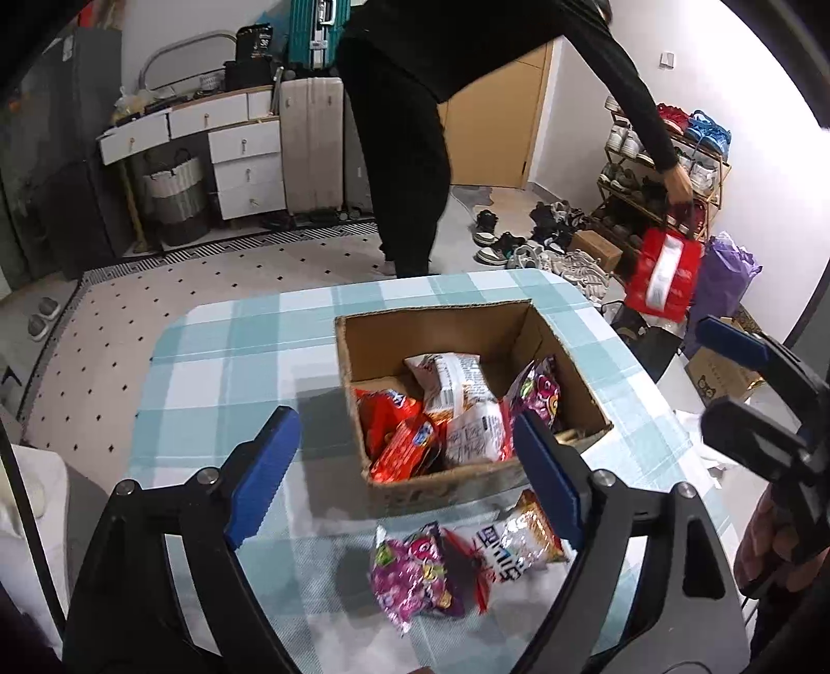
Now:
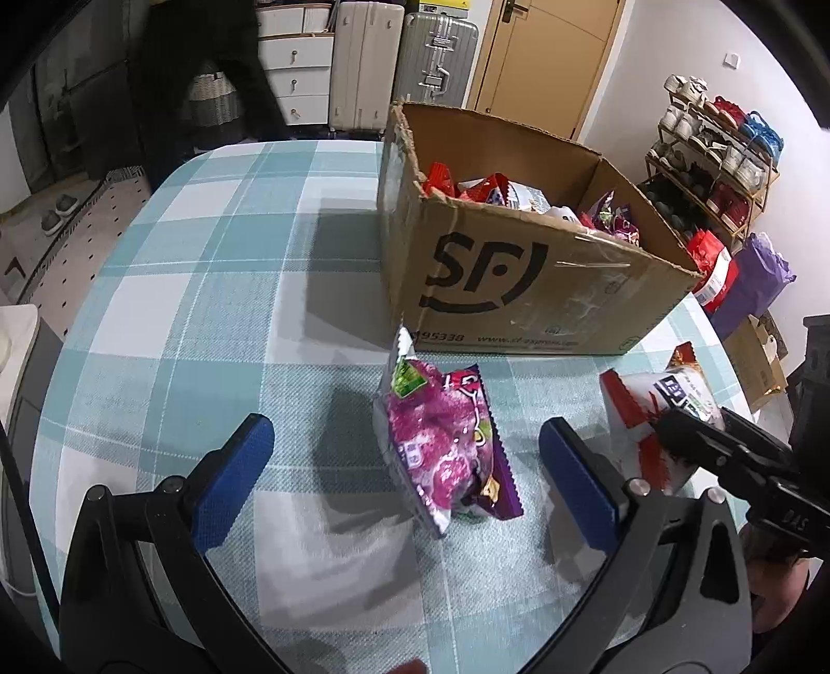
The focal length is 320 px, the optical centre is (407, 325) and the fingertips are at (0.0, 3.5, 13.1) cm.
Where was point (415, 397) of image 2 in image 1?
[389, 568]
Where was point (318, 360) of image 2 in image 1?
[326, 532]
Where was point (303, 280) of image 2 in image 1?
[300, 471]
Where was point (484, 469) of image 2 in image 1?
[436, 594]
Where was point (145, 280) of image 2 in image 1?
[174, 471]
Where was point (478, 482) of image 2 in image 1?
[430, 603]
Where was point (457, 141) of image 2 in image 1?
[396, 332]
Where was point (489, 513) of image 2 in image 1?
[444, 614]
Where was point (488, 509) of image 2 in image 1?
[444, 612]
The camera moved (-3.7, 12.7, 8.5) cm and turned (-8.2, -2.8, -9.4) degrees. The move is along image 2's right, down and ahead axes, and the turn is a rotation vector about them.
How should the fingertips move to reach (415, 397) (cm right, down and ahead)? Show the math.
In image 1: (389, 568)
Lens distortion: too large to triangulate
Depth ≈ 13.2 cm
Right of the camera = (x - centre x) × depth / focal length = (415 - 407) × 13.2 / 320 = 0.3 cm
Down from the camera = (y - centre y) × depth / focal length = (397 - 325) × 13.2 / 320 = 3.0 cm
From the fingertips = (right, down, depth) - fingertips = (0.3, 3.0, 13.2) - (0.0, 3.5, 13.1) = (0.3, -0.5, 0.1) cm
Between the fingers? yes
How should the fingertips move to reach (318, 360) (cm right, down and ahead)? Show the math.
In image 1: (326, 532)
Lens distortion: too large to triangulate
Depth ≈ 20.5 cm
Right of the camera ≈ -5.9 cm
Down from the camera ≈ 2.3 cm
From the fingertips = (right, down, depth) - fingertips = (-5.9, 2.3, 20.5) - (0.0, 3.5, 13.1) = (-5.9, -1.2, 7.4) cm
Between the fingers? no
